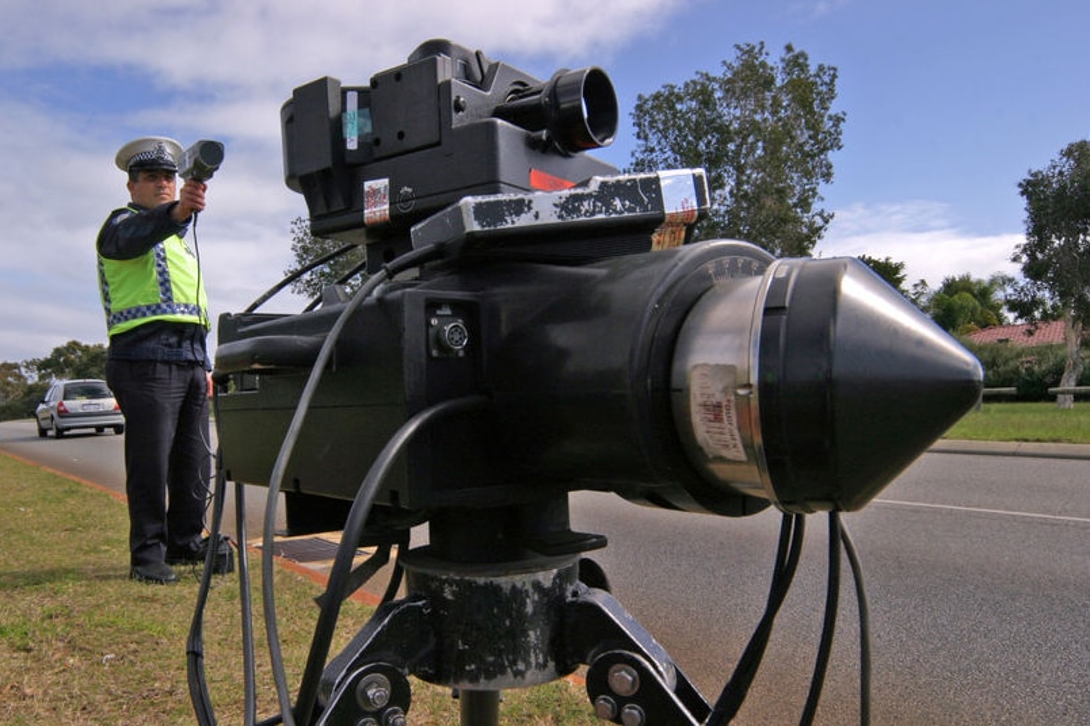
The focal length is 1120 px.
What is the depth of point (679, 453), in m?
1.731
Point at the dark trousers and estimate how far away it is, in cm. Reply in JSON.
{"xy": [163, 454], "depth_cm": 462.1}
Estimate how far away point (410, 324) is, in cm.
176.1
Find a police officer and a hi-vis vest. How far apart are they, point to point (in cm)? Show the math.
Police officer: pixel (159, 356), depth ≈ 458.4 cm
Hi-vis vest: pixel (152, 287), depth ≈ 458.0 cm
Difference in the image plane ≈ 28.4 cm
Depth difference = 458.4 - 458.0 = 0.4 cm
Total distance = sqrt(difference in the image plane^2 + depth difference^2) = sqrt(28.4^2 + 0.4^2) = 28.4 cm
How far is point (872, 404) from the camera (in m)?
1.635
